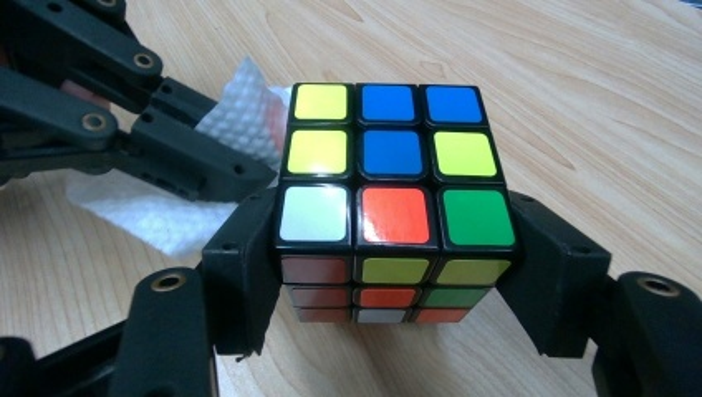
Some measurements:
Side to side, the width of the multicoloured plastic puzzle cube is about 4.8cm.
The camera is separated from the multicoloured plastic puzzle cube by 7.9cm.
